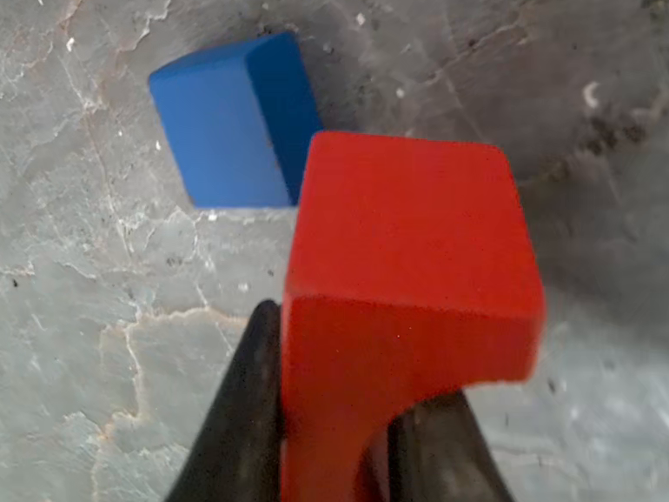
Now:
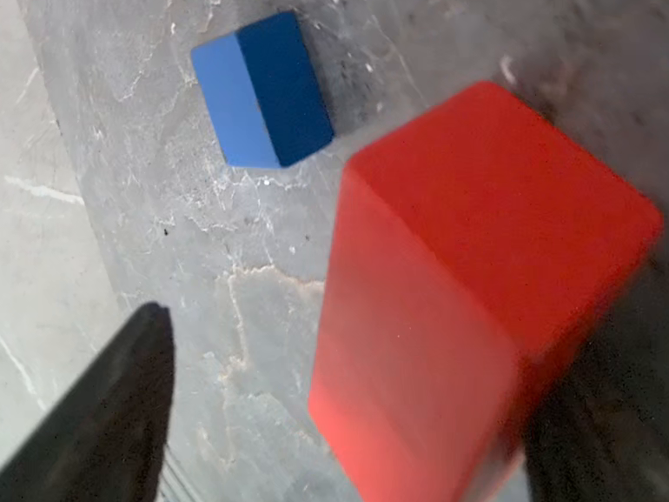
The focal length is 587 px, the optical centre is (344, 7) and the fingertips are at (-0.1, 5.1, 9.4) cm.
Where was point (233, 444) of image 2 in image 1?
out of view
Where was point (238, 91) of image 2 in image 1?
[237, 122]
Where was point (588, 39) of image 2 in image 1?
out of view
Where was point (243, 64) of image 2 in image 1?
[250, 92]
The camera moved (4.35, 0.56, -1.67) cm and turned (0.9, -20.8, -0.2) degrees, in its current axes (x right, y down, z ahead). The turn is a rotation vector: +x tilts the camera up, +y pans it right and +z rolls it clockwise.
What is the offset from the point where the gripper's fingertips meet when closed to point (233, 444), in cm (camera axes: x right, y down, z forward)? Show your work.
In image 1: out of view, so can't triangulate
Depth by eye ≈ 27.6 cm
Right of the camera ≈ -5.2 cm
Down from the camera ≈ 19.3 cm
Offset = (right, down, depth) - fingertips = (-5.2, 19.3, 27.6) - (-0.1, 5.1, 9.4) = (-5.1, 14.2, 18.2) cm
If I closed now, would that point be between the fingertips? no
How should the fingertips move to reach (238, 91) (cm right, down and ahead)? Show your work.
In image 1: (237, 122)
Lens distortion: small
With the camera's turn undone = (237, 122) rotated by (-0.9, 20.8, 0.2) degrees = (452, 132)
Shift in x = 452 - 238 = 214 px
Pixels from centre = 452 - 344 = 108 px
Depth = (focal length · move right - pixels from centre · move ahead) / shift = (587 · 4.35 - 108 · (-1.67)) / 214 = (2553.45 - (-180.36)) / 214 = 2733.81 / 214 = 12.8 cm
Right of the camera = (x - centre x) · depth / focal length = (238 - 344) · 12.8 / 587 = -2.3 cm
Down from the camera = (y - centre y) · depth / focal length = (91 - 7) · 12.8 / 587 = 1.8 cm
Offset = (right, down, depth) - fingertips = (-2.3, 1.8, 12.8) - (-0.1, 5.1, 9.4) = (-2.2, -3.3, 3.4) cm
If I closed now, would that point be between the fingertips? no
